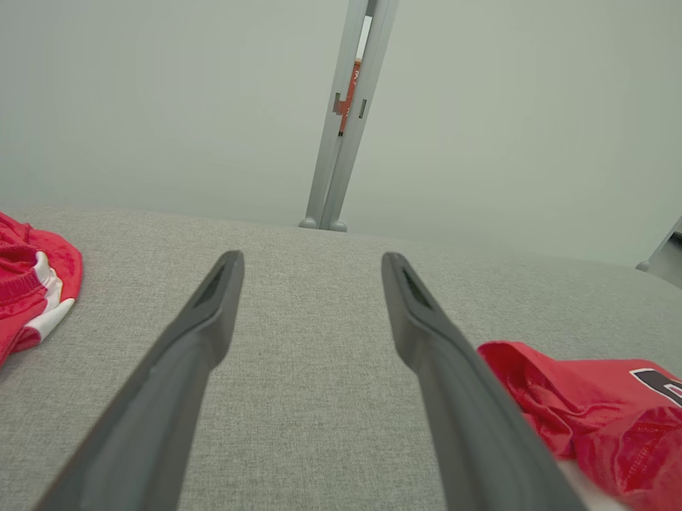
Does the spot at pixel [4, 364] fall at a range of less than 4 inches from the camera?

no

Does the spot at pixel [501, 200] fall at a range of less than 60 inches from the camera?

yes

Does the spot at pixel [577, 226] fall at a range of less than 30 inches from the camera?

no

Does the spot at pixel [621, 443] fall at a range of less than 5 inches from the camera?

no

